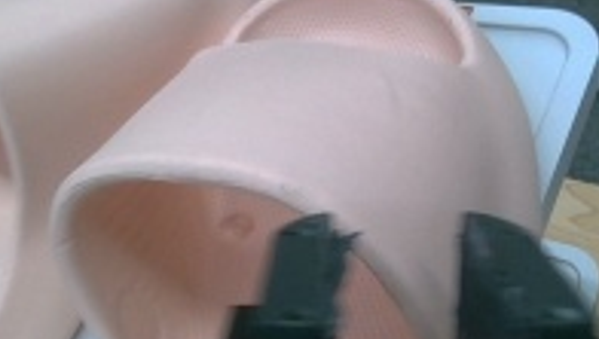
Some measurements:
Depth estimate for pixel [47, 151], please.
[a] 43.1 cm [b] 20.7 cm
[b] 20.7 cm
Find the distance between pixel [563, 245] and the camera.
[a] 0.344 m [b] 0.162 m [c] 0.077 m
[a] 0.344 m
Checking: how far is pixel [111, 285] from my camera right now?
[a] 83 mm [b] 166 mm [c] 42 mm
[b] 166 mm
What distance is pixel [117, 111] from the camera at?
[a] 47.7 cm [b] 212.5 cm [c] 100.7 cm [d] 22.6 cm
[d] 22.6 cm
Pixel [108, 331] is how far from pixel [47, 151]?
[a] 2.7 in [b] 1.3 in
[a] 2.7 in
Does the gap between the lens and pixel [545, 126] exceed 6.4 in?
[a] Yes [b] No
[a] Yes
